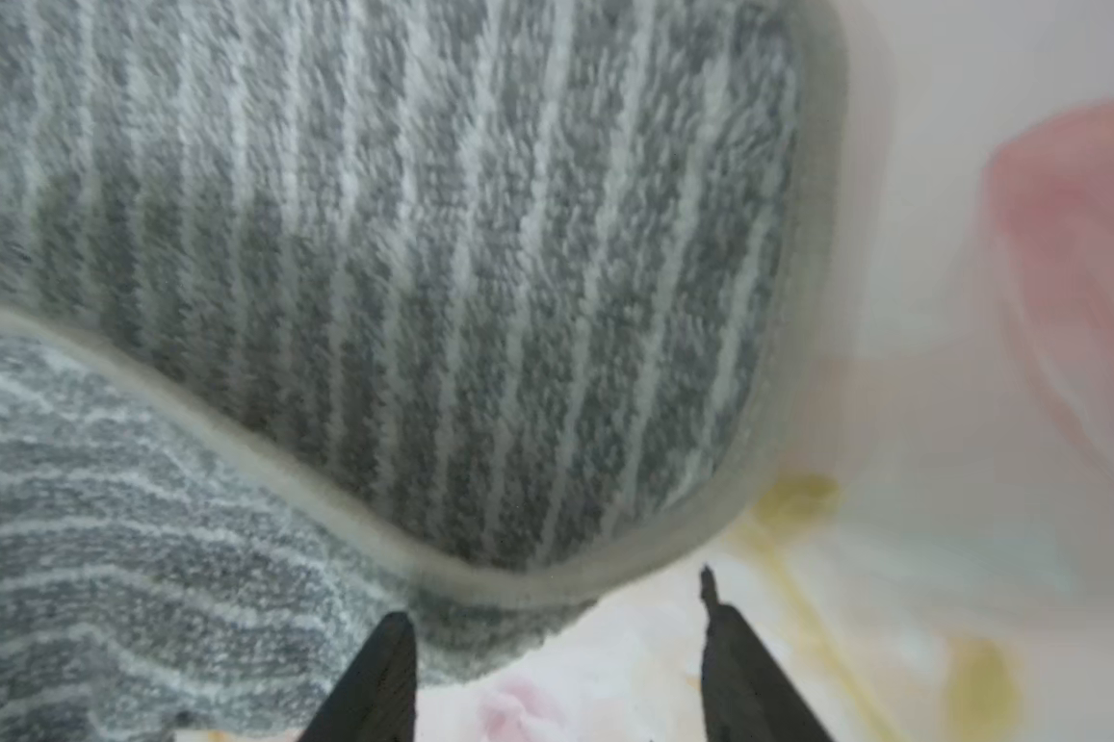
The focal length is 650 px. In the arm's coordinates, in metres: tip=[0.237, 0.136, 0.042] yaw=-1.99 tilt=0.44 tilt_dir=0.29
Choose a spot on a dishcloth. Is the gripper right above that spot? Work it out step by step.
Dishcloth: at (289, 163)
Going straight down, the gripper lands at: (606, 537)
Offset right in the image ≈ -0.061 m
Offset up in the image ≈ 0.067 m
Image right, in the arm's axes = (cos(yaw), sin(yaw)) = (cos(-1.99), sin(-1.99)) = (-0.407, -0.913)
Image up, in the arm's axes = (-sin(yaw), cos(yaw)) = (0.913, -0.407)
Move = offset right × image right + offset up × image up = -0.061 × (-0.407, -0.913) + 0.067 × (0.913, -0.407) = (0.086, 0.028) m
New position = tip + move = (0.237, 0.136) + (0.086, 0.028) = (0.323, 0.164) m
Distance to move = √(0.086² + 0.028²) = 0.090 m
Lined up (within 0.02 m)? 0.090 ≥ 0.02, so no
